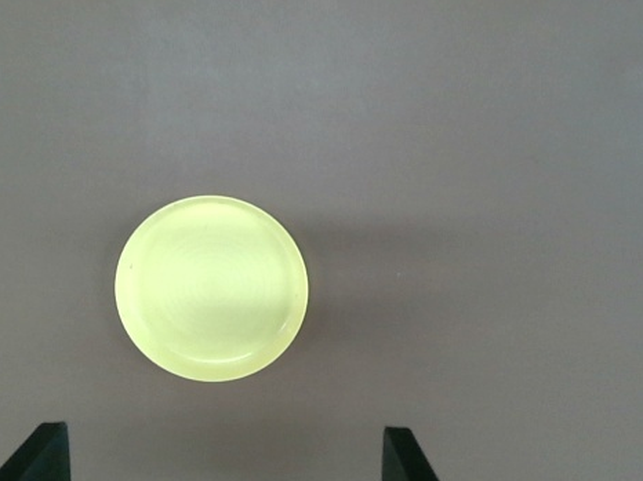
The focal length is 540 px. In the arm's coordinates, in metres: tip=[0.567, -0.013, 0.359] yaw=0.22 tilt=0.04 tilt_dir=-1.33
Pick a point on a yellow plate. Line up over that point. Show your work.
Yellow plate: pixel (211, 287)
Going straight down, the gripper lands at: (250, 245)
Gap right in the image ~ -0.039 m
Gap up in the image ~ -0.041 m
Image right, in the arm's axes = (cos(yaw), sin(yaw)) = (cos(0.22), sin(0.22)) = (0.976, 0.218)
Image up, in the arm's axes = (-sin(yaw), cos(yaw)) = (-0.218, 0.976)
Move = gap right * image right + gap up * image up = -0.039 * (0.976, 0.218) + (-0.041) * (-0.218, 0.976) = (-0.029, -0.049) m
Target = tip + move = (0.567, -0.013) + (-0.029, -0.049) = (0.538, -0.062) m
Distance to move = sqrt((-0.029)**2 + (-0.049)**2) = 0.057 m
Lined up already (within 0.02 m)? 0.057 >= 0.02, so no
